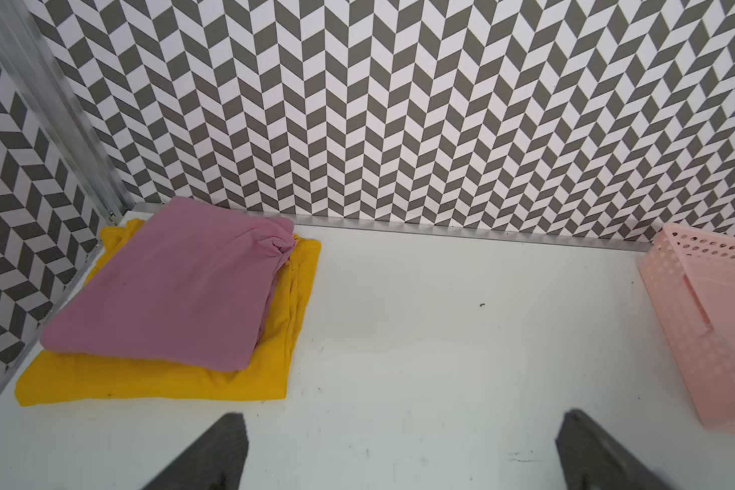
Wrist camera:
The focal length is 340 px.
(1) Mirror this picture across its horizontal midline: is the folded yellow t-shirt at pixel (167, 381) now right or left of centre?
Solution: Left.
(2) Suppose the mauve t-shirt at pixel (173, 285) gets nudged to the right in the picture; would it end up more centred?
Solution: Yes.
